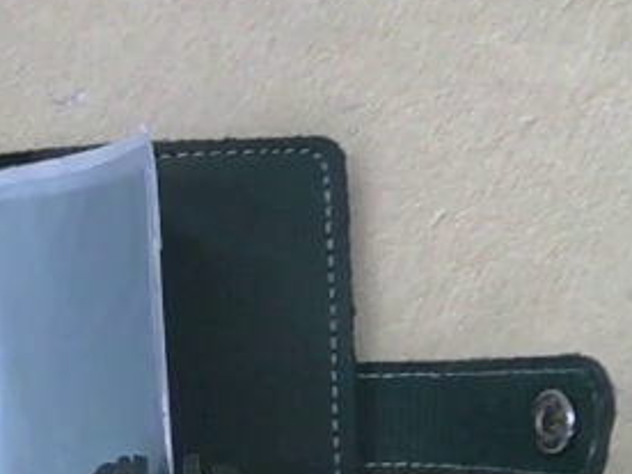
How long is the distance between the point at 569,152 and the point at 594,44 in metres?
0.021

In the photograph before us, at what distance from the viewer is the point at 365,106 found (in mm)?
196

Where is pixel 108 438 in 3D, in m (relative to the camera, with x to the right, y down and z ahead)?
(-0.034, 0.032, 0.156)

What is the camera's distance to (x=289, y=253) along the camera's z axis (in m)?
0.178

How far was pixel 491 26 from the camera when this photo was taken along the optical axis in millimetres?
197

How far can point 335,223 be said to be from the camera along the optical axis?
180 mm

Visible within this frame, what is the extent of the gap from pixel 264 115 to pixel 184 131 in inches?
0.63

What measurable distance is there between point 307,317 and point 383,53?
5.5 cm

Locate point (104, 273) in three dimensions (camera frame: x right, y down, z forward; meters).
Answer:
(-0.035, 0.006, 0.159)

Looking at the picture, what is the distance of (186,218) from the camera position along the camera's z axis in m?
0.179

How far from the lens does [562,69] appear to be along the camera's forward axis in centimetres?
19.6

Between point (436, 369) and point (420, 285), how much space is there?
0.061 feet

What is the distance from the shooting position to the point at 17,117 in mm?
196

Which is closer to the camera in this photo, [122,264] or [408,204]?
[122,264]

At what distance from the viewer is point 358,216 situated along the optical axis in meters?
0.194

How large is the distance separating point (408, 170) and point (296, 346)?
0.042 meters

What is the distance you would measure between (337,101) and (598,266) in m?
0.058

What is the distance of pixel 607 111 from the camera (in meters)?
0.196

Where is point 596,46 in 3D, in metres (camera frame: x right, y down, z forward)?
(0.052, -0.036, 0.197)

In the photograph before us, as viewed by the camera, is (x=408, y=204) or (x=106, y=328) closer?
(x=106, y=328)
